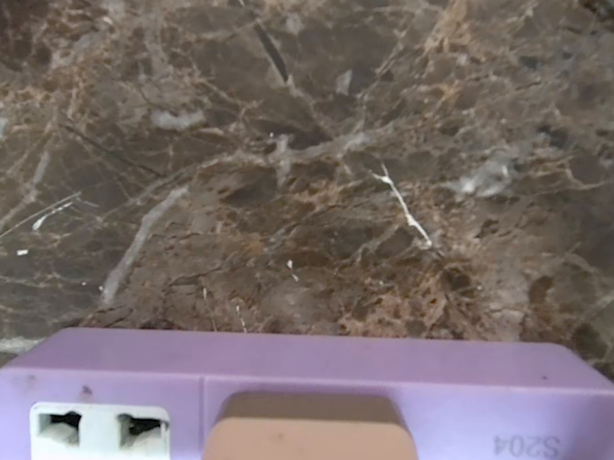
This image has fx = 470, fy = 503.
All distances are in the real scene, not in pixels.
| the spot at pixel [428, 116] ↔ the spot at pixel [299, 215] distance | 45 millimeters |
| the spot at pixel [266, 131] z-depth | 135 millimeters |
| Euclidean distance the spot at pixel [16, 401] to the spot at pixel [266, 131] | 90 millimeters |
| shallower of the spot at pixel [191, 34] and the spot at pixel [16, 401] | the spot at pixel [16, 401] |
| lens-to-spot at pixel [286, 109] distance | 134 millimeters |
